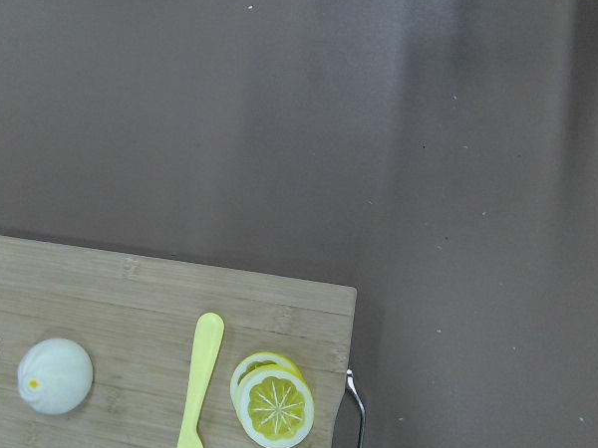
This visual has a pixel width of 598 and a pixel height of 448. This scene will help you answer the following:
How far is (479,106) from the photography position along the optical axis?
1.161 ft

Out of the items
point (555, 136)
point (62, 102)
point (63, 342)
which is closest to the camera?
point (555, 136)

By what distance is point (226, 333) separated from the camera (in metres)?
0.36

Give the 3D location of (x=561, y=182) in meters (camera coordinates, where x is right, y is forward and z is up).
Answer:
(0.194, 0.344, 0.031)

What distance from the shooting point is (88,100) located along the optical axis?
408 millimetres

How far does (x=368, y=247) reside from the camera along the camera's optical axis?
0.37m

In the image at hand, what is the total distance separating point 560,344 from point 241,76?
32.5 centimetres

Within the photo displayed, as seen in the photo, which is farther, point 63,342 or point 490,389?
point 63,342

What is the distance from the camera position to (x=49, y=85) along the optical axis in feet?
1.36

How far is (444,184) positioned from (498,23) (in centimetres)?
12.9

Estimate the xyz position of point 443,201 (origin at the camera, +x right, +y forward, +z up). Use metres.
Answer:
(0.111, 0.357, 0.017)

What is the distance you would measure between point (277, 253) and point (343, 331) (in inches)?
3.21

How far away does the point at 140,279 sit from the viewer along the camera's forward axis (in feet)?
1.24

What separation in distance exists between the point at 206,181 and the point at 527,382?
296 millimetres

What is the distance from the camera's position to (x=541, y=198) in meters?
0.35

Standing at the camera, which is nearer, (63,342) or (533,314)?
(533,314)

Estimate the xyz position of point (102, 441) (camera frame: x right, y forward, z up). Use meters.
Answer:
(-0.163, 0.378, -0.181)

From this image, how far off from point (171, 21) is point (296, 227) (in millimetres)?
208

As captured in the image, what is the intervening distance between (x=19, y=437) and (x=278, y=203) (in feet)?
0.99

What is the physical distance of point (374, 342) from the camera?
364 millimetres

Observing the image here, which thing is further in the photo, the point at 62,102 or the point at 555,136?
the point at 62,102

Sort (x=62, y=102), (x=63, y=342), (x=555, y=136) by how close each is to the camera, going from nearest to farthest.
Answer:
(x=555, y=136) → (x=63, y=342) → (x=62, y=102)

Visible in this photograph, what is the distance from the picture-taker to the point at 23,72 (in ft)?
1.37
